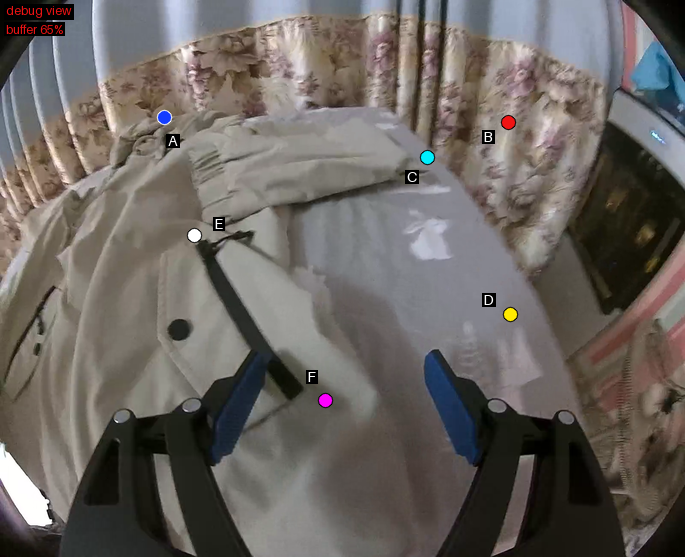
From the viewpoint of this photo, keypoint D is 16.2cm away.
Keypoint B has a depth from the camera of 45.4cm.
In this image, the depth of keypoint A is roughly 49.4cm.
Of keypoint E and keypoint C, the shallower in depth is keypoint E.
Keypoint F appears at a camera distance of 11.5cm.
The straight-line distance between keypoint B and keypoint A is 89.6cm.
